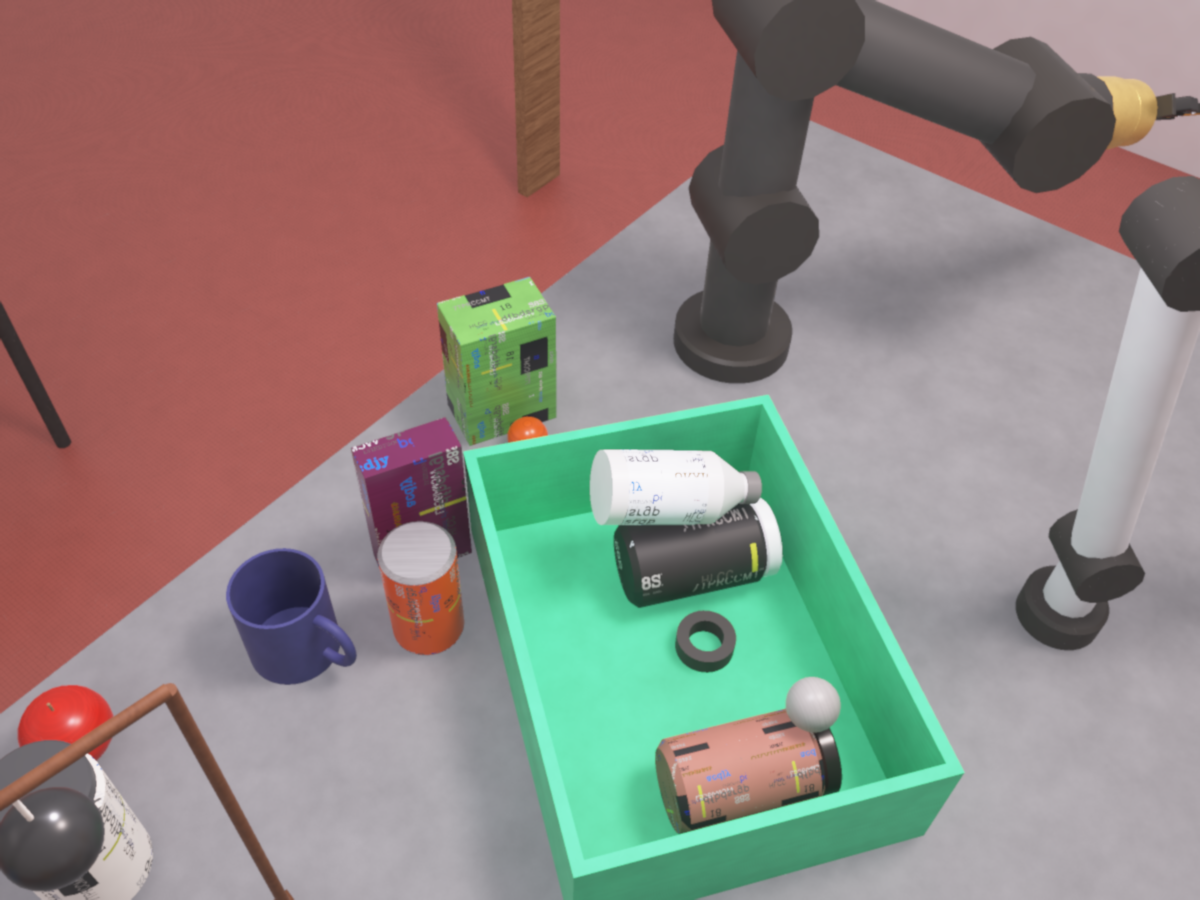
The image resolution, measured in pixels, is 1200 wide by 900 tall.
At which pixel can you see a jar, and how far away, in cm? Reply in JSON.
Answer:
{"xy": [744, 770], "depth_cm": 85.4}

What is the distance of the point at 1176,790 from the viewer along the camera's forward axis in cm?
93.8

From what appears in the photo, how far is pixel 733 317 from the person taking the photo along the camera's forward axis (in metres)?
1.200

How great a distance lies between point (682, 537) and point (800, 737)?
0.693 feet

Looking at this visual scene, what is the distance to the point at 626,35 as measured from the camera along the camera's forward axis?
320.9cm

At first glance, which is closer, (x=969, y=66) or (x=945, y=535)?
(x=969, y=66)

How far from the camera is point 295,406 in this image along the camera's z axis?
2.206 m

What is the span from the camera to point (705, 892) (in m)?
0.860

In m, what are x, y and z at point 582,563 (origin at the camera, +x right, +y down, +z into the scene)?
(-0.017, 0.111, 1.070)

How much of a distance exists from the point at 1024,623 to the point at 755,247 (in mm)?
445

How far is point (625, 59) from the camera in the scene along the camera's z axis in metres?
3.120

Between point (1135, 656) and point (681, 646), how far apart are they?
0.427m

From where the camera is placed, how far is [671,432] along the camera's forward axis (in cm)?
105.1

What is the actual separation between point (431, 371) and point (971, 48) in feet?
4.822

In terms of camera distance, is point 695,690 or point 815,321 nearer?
point 695,690

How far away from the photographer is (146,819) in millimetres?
895

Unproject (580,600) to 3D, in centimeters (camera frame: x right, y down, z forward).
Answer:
(-1.9, 14.3, 104.2)

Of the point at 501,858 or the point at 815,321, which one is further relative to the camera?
the point at 815,321
